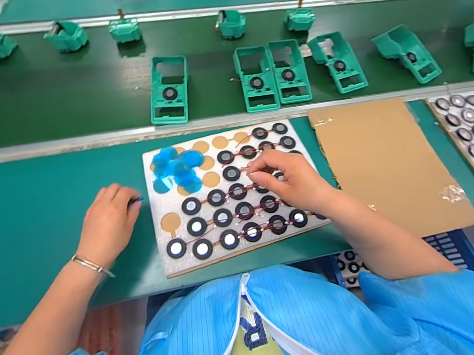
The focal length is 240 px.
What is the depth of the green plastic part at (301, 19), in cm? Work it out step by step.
Edge pixels: (284, 19), (315, 19)
Actual size ≈ 9.2 cm
Apparent size = 315 - 284 = 31 px
Depth = focal length * actual size / apparent size = 240 * 9.2 / 31 = 71.2 cm
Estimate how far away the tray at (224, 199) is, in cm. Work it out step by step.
Edge pixels: (150, 209), (314, 165)
Actual size ≈ 32.9 cm
Apparent size = sqrt((314 - 150)^2 + (209 - 165)^2) = 170 px
Depth = focal length * actual size / apparent size = 240 * 32.9 / 170 = 46.4 cm
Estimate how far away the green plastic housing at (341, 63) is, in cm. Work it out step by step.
Edge pixels: (323, 34), (351, 91)
Actual size ≈ 17.0 cm
Apparent size = sqrt((351 - 323)^2 + (91 - 34)^2) = 64 px
Depth = focal length * actual size / apparent size = 240 * 17.0 / 64 = 63.8 cm
